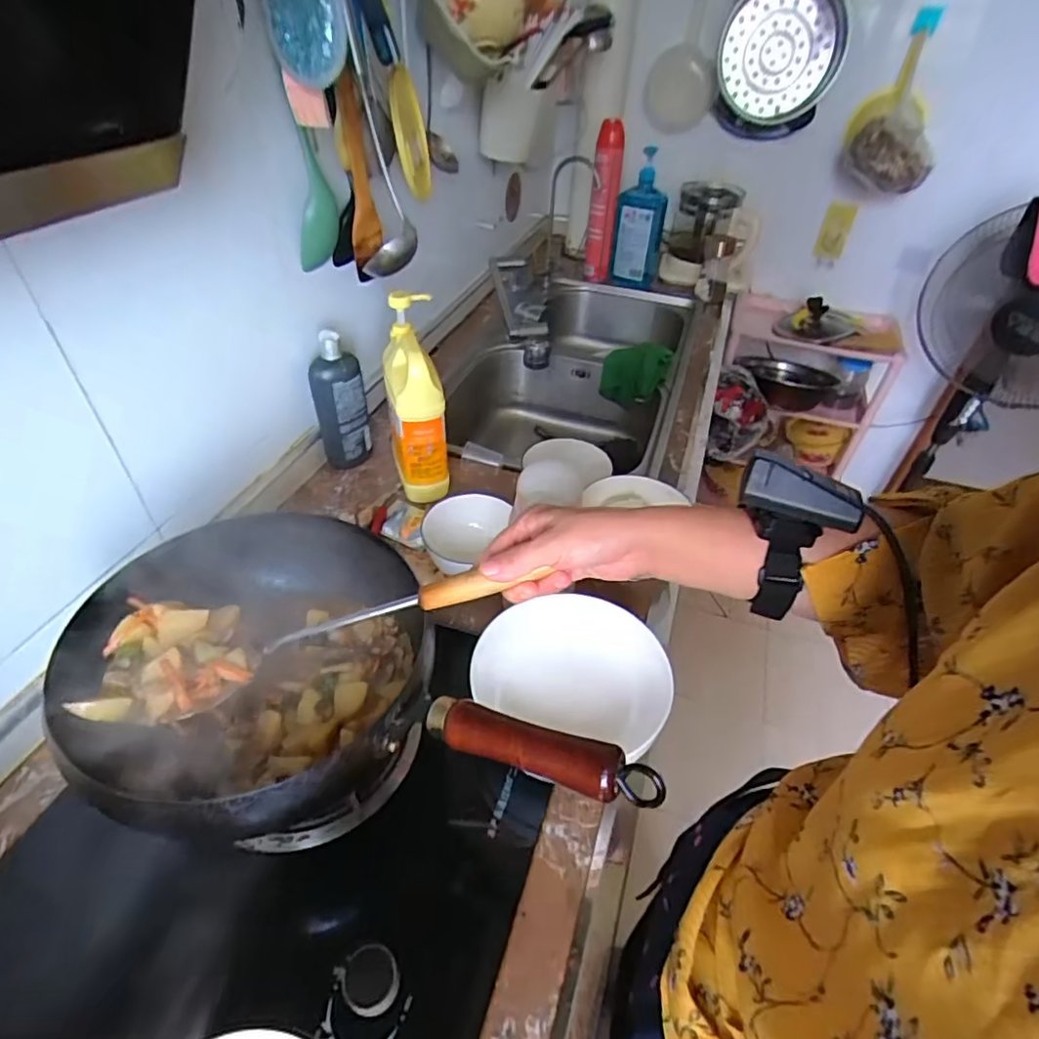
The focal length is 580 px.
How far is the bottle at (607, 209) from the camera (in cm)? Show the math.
Edge pixels: (614, 117), (593, 282)
Physical size ≈ 38.2 cm
Apparent size = √((614 - 593)² + (282 - 117)²) = 166 px
Depth = focal length × physical size / apparent size = 580 × 38.2 / 166 = 133.5 cm
